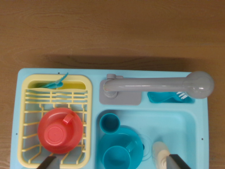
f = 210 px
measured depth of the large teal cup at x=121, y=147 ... 47 cm
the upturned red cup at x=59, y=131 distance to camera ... 44 cm
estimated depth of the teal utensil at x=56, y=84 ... 42 cm
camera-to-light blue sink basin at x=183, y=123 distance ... 49 cm
